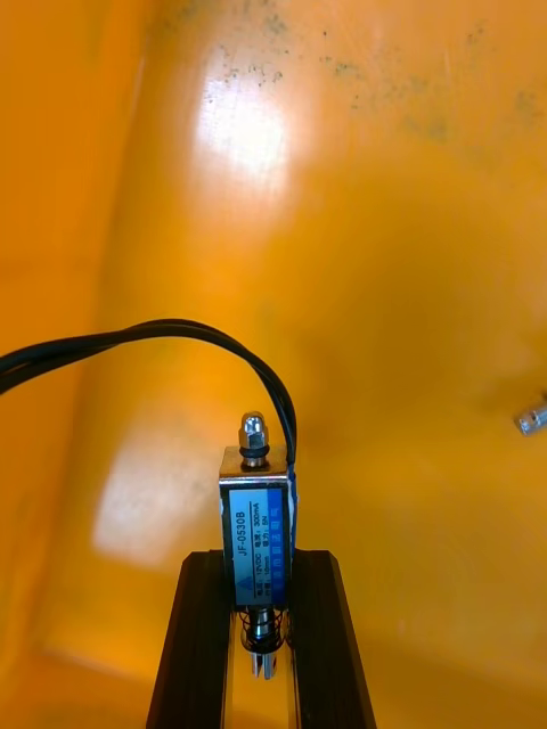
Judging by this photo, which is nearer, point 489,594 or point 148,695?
point 489,594

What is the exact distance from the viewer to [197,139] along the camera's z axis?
104 mm

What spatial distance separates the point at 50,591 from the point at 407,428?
0.437 feet

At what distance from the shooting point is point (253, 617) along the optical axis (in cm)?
9.5

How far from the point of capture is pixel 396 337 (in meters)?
0.115

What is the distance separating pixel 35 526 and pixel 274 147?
126 mm

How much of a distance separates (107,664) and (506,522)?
0.148 meters

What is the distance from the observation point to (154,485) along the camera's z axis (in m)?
0.136

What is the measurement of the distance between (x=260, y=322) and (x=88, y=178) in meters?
0.052

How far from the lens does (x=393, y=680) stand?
15.3cm

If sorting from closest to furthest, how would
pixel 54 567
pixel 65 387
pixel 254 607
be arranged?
pixel 254 607 → pixel 65 387 → pixel 54 567

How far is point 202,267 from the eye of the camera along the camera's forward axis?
114 mm

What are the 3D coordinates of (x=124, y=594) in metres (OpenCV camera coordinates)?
(-0.047, 0.082, 0.151)

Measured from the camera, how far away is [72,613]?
0.156m

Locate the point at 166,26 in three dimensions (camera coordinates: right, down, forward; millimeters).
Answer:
(-21, -72, 98)

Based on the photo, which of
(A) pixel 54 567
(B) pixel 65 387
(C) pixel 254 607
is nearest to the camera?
(C) pixel 254 607

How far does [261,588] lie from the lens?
0.094 meters

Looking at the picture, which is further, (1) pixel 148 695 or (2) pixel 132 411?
(1) pixel 148 695

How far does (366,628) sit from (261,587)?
0.248ft

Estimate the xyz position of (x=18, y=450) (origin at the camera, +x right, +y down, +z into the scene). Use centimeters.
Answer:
(-6.0, 2.4, 10.9)

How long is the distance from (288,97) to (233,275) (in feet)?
0.139

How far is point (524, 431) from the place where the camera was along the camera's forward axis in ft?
0.362

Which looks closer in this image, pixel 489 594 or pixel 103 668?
pixel 489 594
